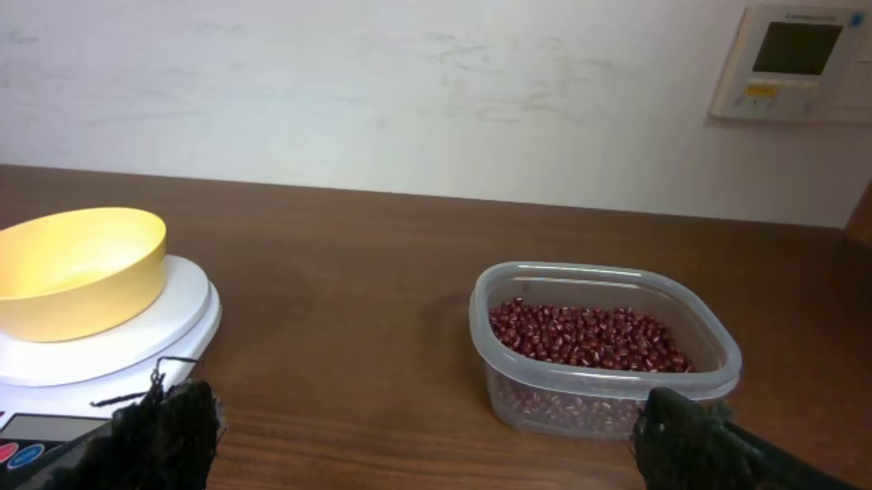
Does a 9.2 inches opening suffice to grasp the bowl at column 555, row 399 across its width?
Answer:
Yes
